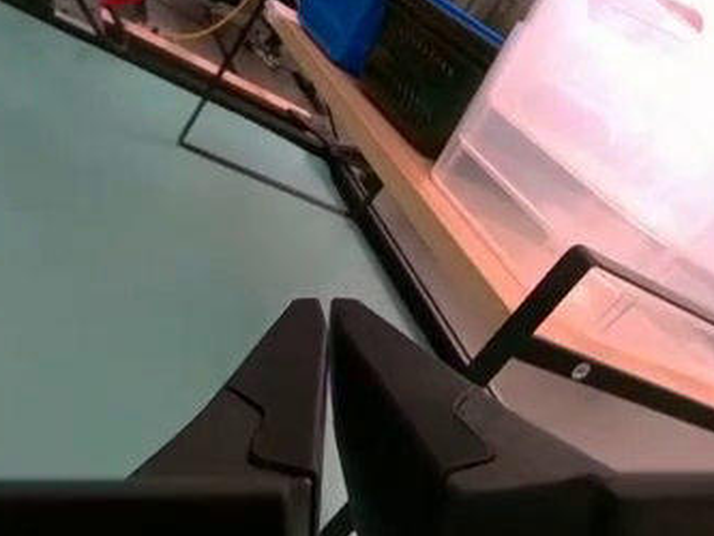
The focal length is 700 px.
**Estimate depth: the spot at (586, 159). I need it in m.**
0.278 m

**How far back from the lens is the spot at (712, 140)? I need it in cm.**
25.1 cm

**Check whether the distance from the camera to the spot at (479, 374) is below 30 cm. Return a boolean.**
true

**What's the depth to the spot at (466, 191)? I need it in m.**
0.333 m

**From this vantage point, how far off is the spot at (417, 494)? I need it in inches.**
2.6 in

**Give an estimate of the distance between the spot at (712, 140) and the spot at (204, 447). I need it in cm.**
23.9 cm

